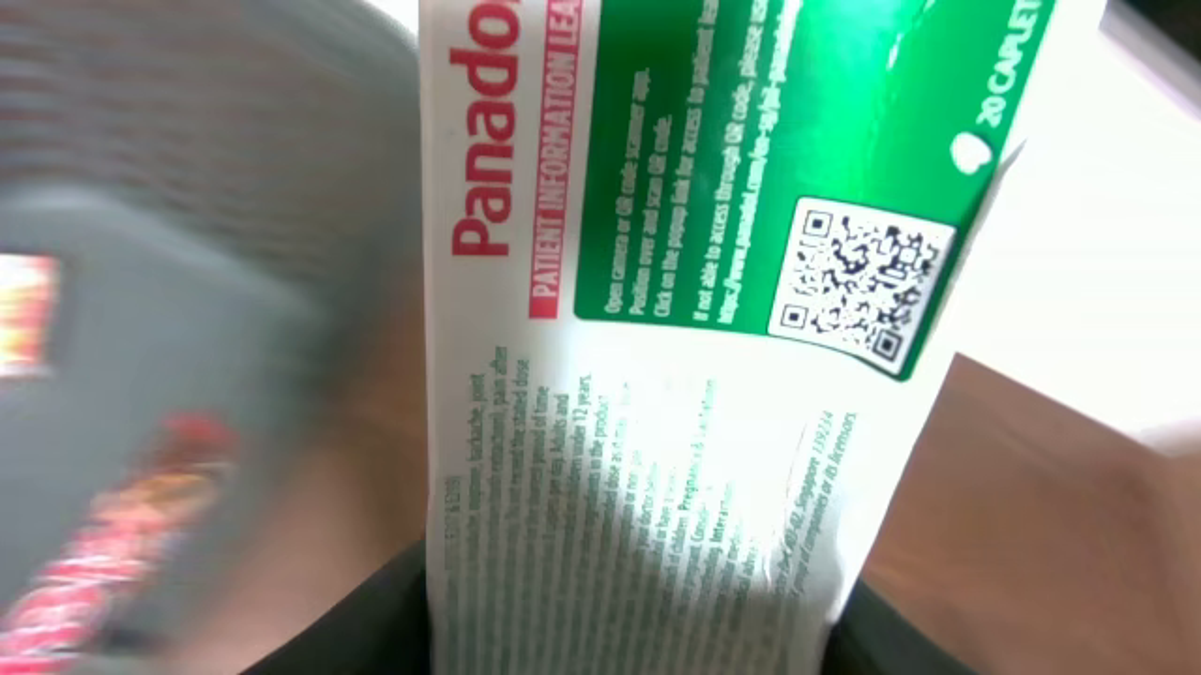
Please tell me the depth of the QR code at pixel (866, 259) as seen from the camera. 55 mm
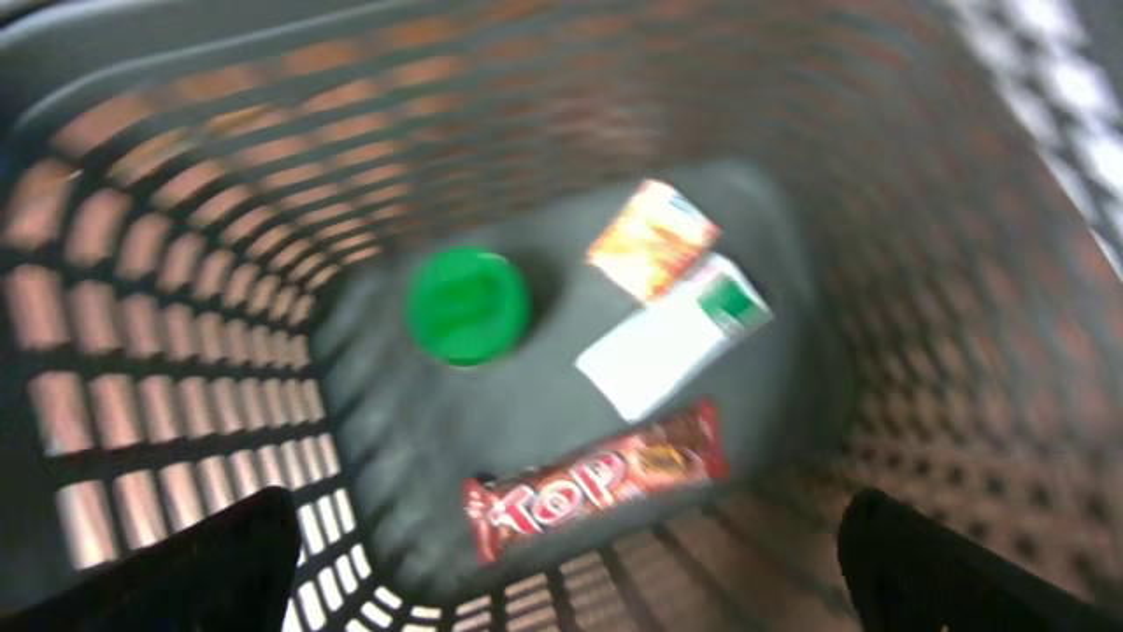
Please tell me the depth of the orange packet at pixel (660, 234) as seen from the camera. 389 mm
